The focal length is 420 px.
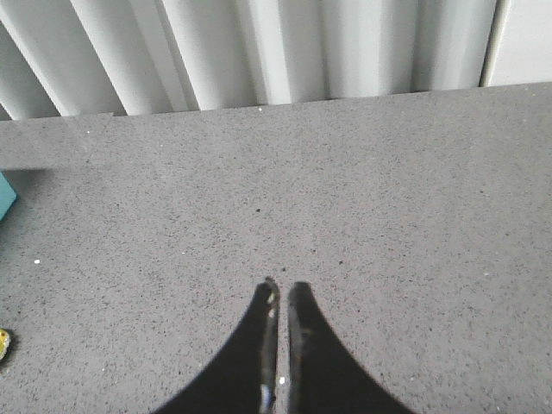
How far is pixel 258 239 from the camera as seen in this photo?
0.471m

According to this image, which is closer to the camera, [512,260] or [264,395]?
[264,395]

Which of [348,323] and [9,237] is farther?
[9,237]

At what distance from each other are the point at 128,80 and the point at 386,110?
0.393 meters

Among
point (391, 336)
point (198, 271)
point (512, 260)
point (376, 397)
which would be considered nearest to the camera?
point (376, 397)

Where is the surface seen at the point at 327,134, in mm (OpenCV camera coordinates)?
(65, -87, 573)

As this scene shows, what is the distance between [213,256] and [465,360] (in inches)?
10.32

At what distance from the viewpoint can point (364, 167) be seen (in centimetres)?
51.8

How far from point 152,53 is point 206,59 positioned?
0.298 feet

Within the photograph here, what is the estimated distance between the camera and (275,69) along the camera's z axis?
60.1cm

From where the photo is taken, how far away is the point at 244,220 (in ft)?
1.619

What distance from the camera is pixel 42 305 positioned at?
456 millimetres

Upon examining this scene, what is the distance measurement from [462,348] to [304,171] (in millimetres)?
267

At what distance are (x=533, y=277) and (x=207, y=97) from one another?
1.604ft

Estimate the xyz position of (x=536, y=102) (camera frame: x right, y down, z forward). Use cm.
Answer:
(32.8, -12.2, 54.3)

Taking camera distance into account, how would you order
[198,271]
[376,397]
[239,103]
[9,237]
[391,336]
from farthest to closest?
[239,103], [9,237], [198,271], [391,336], [376,397]

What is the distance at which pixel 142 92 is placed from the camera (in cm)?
68.1

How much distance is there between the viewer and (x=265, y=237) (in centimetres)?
47.1

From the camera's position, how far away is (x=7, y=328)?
1.457 ft

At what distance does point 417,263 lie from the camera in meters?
0.417

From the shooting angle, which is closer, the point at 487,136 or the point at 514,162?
the point at 514,162

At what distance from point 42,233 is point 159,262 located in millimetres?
175

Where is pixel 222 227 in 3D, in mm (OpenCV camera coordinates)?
(-67, 34, 492)
